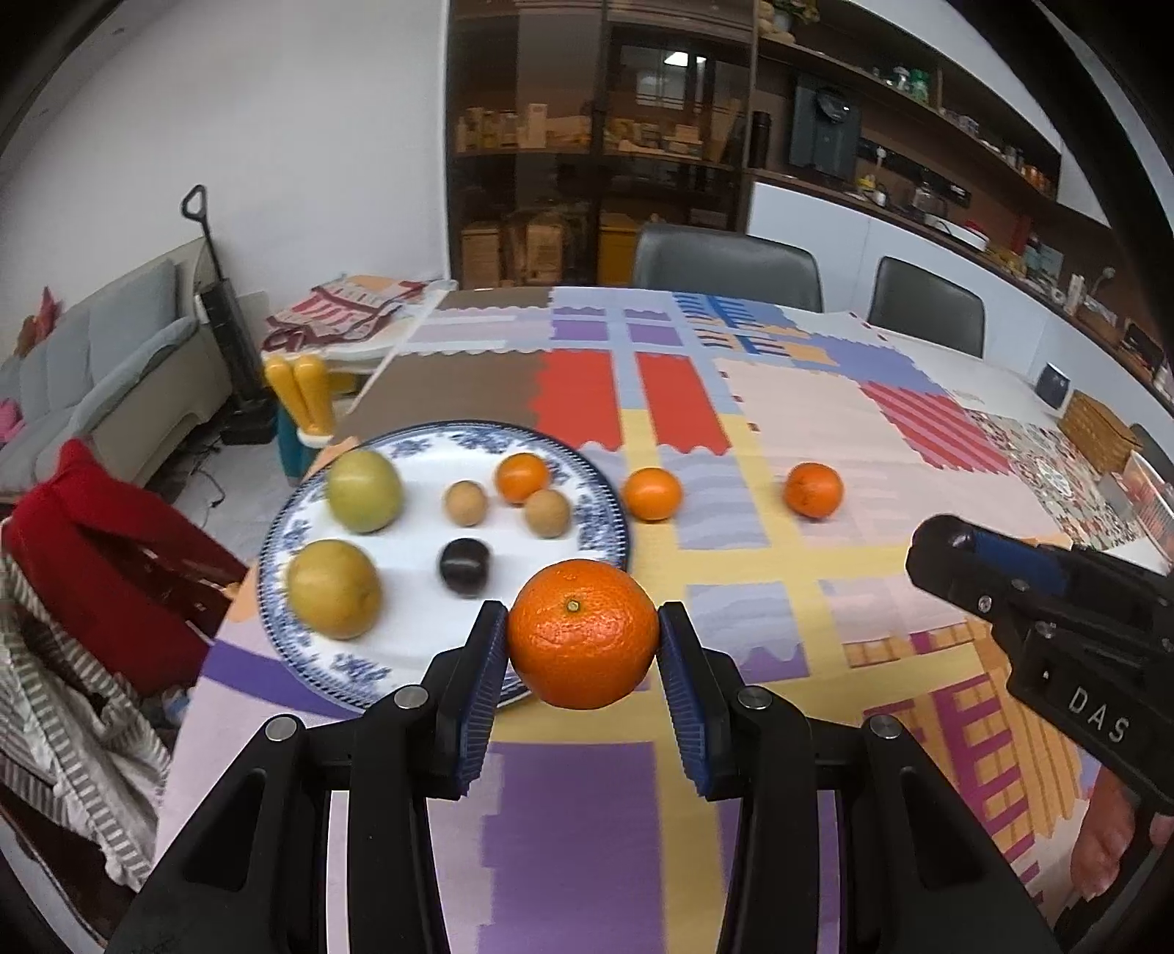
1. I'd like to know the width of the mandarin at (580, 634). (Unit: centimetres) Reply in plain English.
To fit around the mandarin at (580, 634), the fingers should spread 3.7 cm.
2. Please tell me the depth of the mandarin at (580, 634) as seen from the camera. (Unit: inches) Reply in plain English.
Seen from the camera, the mandarin at (580, 634) lies at a depth of 3.8 in.
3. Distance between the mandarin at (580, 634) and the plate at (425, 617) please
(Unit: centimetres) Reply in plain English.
Measured in 3D, the distance from the mandarin at (580, 634) to the plate at (425, 617) is 14.1 cm.
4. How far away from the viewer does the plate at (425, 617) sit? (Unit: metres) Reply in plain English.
Relative to the camera, the plate at (425, 617) sits at a depth of 0.210 m.
